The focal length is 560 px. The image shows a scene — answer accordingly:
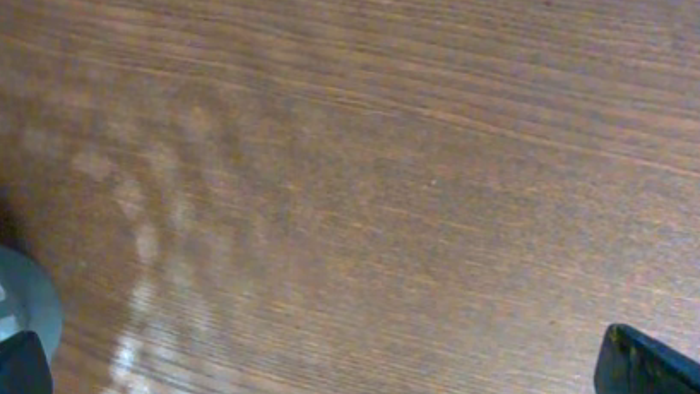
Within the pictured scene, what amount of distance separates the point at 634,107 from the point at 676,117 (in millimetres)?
18

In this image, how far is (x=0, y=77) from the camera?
30.6cm

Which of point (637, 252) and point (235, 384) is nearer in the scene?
point (637, 252)

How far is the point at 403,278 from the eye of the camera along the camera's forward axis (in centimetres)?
27.4

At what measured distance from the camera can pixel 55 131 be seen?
30.2cm

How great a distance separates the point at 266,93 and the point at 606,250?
177mm

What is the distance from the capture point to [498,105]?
0.851 feet

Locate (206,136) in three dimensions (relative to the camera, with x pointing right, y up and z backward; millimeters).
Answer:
(-75, 32, -286)

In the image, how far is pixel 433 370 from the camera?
0.901 ft

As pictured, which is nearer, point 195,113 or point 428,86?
point 428,86

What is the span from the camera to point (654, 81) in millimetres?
247

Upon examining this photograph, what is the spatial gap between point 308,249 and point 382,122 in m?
0.073

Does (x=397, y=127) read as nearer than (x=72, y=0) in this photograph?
Yes

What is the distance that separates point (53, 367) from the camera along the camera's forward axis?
313 millimetres

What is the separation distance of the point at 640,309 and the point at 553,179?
6.9cm

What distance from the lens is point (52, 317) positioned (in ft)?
0.981

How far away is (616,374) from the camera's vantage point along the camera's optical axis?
93mm

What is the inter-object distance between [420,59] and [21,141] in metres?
0.227

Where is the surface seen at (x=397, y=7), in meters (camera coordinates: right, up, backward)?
(0.023, 0.091, -0.264)

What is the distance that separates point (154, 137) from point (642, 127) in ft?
0.780

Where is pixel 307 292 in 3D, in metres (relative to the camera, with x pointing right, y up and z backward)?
(-0.022, -0.047, -0.283)
